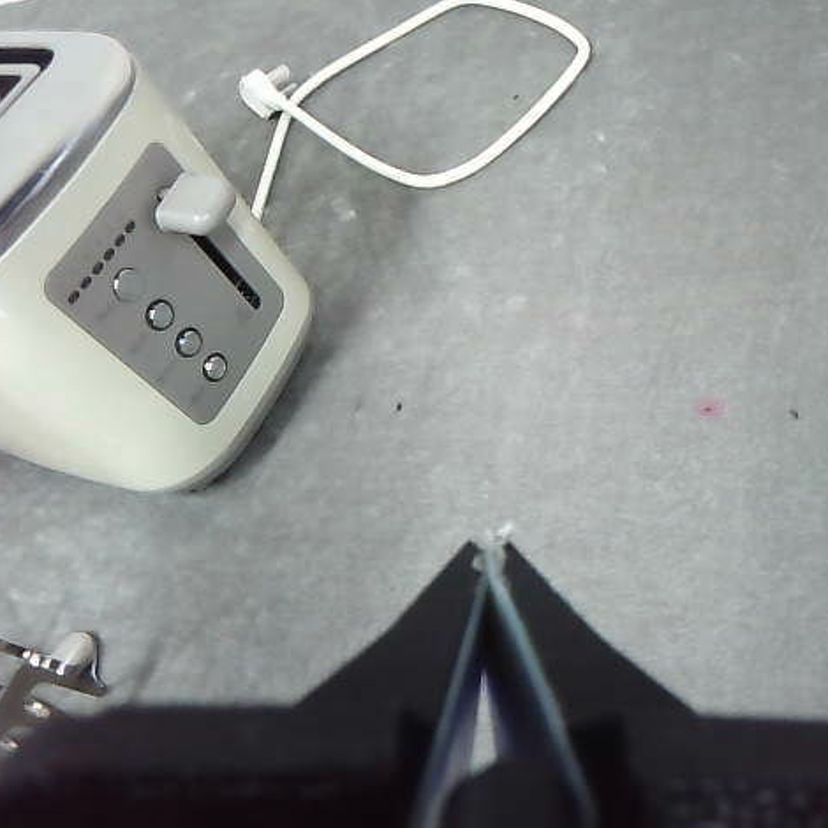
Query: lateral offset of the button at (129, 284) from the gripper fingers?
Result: left 15 centimetres
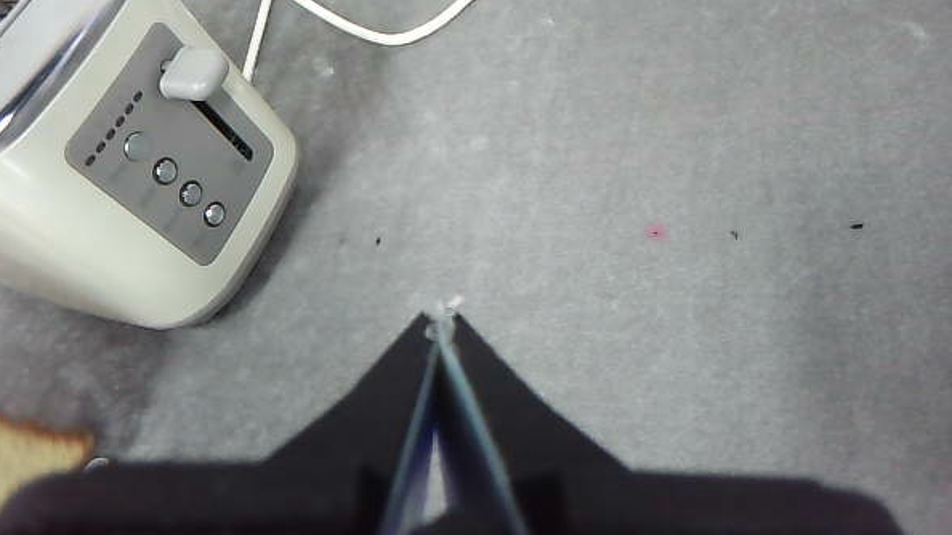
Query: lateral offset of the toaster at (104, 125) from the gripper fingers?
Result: left 16 centimetres
